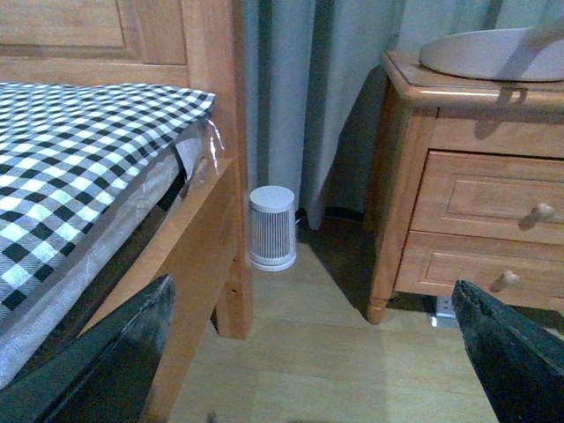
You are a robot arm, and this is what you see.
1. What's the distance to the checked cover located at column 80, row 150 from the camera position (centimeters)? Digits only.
25.7
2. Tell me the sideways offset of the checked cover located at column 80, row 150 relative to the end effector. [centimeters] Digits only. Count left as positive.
+15.7
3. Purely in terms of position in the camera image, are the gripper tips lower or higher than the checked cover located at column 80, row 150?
lower
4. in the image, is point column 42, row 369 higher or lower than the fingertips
lower
